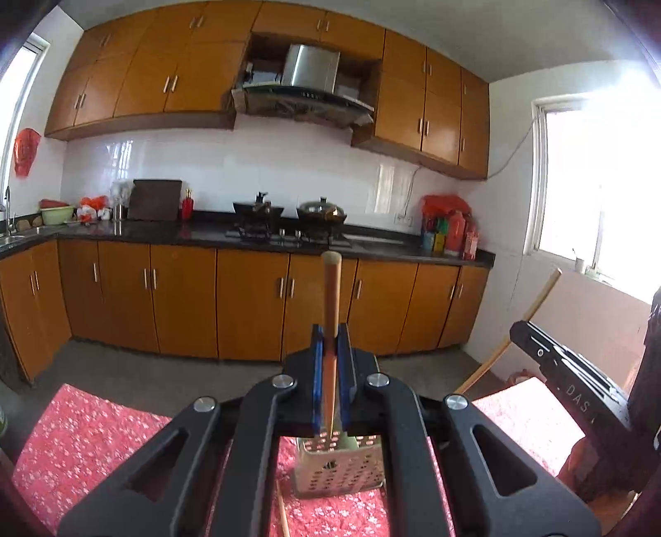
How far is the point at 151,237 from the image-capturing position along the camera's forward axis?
1.098 m

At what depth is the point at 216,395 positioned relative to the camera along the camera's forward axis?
1.144 meters

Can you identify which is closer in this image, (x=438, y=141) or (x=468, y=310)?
(x=438, y=141)

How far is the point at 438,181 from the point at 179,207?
7.107ft

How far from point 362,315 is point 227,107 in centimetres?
153.7

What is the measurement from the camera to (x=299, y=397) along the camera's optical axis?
0.074 metres

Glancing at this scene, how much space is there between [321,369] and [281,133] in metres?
1.907

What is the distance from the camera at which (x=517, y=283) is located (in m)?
1.516

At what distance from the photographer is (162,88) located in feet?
3.288

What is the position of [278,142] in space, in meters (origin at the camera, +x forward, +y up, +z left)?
(1.666, 0.927, 0.371)

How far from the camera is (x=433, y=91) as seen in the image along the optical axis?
1.461m

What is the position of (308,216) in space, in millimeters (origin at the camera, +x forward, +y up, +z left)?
(1527, 327, 127)

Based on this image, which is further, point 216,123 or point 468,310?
point 468,310

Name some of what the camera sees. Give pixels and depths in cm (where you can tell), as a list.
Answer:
- single wooden chopstick (331, 297)
- perforated utensil holder (338, 466): 22.1 cm

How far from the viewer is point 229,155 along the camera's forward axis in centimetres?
159.5

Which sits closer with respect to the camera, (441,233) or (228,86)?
(228,86)

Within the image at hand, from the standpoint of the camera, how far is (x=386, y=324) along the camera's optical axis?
1621mm

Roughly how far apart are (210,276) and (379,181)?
1453 mm
